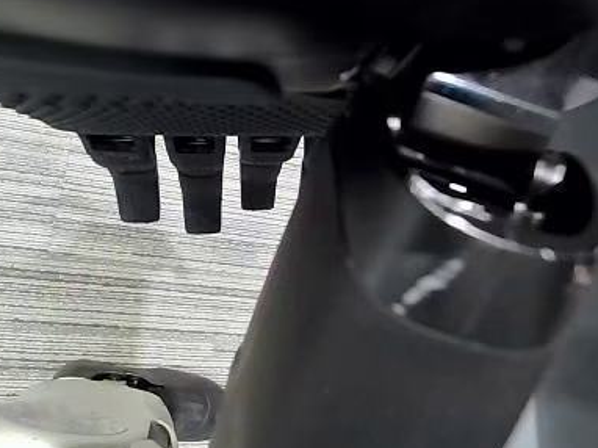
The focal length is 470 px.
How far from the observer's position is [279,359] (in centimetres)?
8.5

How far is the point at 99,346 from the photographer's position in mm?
561

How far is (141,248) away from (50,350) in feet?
0.494

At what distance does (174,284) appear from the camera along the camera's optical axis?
590 mm

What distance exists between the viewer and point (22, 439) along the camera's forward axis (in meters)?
0.228

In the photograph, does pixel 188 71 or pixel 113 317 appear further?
pixel 113 317

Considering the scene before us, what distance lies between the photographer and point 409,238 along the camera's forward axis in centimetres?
6.5

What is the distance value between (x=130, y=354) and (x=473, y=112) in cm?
57.9

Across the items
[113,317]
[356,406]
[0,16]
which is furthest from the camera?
[113,317]

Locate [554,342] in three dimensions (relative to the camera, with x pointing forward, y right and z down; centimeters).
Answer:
(7.1, 3.6, 1.7)

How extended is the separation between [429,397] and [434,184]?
32 mm

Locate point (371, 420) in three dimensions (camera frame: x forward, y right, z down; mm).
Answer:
(79, 11, 31)

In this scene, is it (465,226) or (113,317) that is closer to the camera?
(465,226)

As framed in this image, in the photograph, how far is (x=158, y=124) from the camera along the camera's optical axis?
0.285ft

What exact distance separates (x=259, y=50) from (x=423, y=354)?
0.048 m

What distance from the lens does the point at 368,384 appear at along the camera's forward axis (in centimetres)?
7.5

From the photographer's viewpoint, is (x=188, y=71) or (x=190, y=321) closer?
(x=188, y=71)

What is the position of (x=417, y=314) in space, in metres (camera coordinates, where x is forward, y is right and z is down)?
(0.066, 0.016, 0.012)

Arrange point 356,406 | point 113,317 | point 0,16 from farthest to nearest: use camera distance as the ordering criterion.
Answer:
point 113,317
point 356,406
point 0,16

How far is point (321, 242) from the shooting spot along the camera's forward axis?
7.4 centimetres

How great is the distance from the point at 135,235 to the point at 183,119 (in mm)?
529

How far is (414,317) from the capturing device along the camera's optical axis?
67 millimetres
